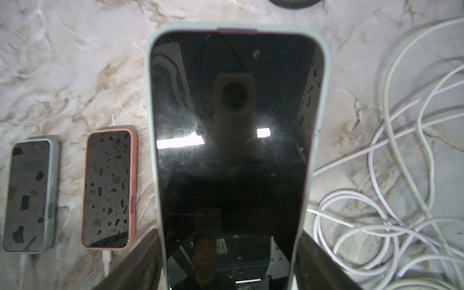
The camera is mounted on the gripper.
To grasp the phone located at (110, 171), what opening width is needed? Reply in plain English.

Around 0.076 m across.

